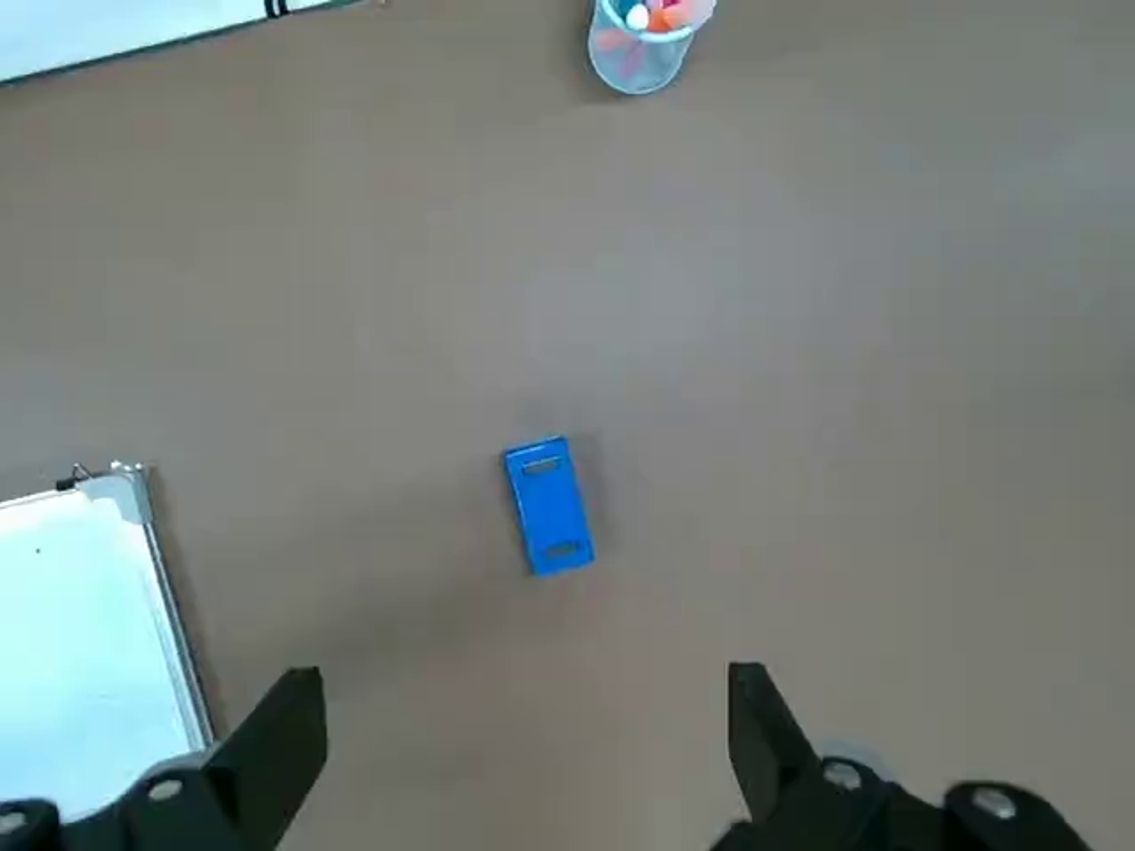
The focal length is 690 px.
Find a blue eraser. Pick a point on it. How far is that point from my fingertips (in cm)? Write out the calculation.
Where the fingertips would meet: pixel (532, 669), depth ≈ 15.6 cm
Blue eraser: pixel (541, 470), depth ≈ 56.2 cm
Forward = object depth - fingertip depth = 56.2 - 15.6 = 40.6 cm
Right of the fingertips ≈ -1.4 cm
Down from the fingertips ≈ -2.0 cm
Distance = √(forward² + right² + down²) = √(40.6² + (-1.4)² + (-2.0)²) = 40.7 cm
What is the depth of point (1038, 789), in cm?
62.7
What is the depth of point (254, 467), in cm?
58.3
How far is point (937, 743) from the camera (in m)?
0.62
